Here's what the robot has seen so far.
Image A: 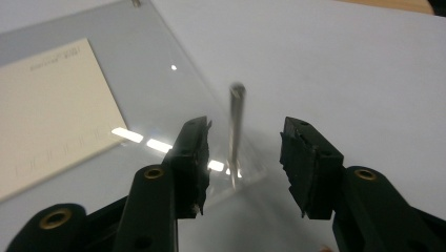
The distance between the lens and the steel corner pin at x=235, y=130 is 0.158 m.
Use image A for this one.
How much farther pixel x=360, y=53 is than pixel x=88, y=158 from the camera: 0.053 m.
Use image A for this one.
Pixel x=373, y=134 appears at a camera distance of 0.155 m.
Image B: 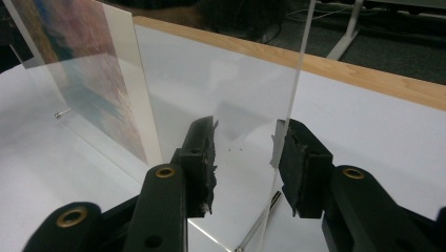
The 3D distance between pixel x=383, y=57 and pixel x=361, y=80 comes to 1.333 m.
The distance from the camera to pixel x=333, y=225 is 0.069 m.
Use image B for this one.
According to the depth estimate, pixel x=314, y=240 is 0.193 m from the camera.
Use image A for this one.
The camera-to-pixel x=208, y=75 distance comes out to 0.192 m.
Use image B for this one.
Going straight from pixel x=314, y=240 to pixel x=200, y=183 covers 0.164 m.
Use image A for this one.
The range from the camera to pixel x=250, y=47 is 0.212 m.
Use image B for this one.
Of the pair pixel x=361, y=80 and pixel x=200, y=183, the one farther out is pixel x=361, y=80.
